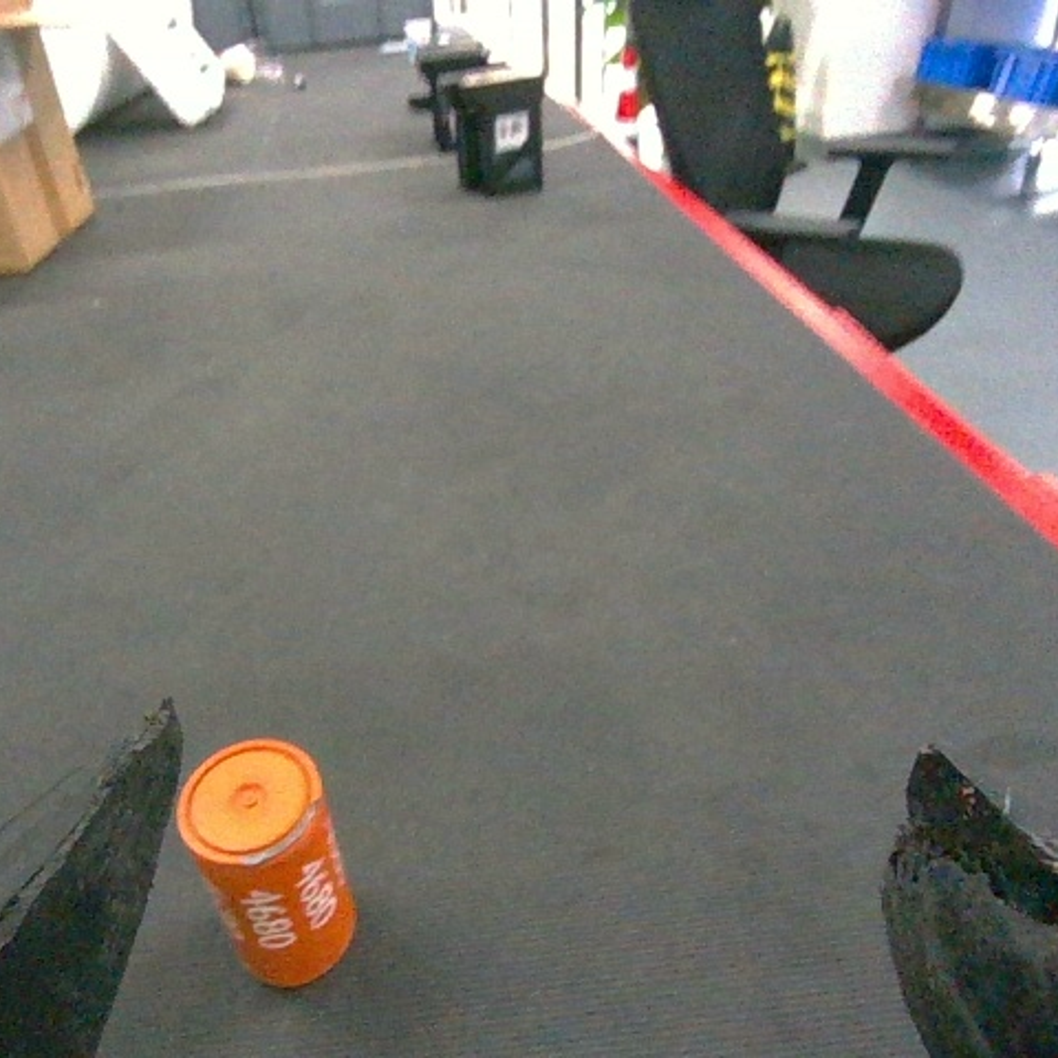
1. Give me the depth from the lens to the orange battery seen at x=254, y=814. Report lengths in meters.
Roughly 0.273 m.
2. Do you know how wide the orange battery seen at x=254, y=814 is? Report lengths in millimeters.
Roughly 40 mm.
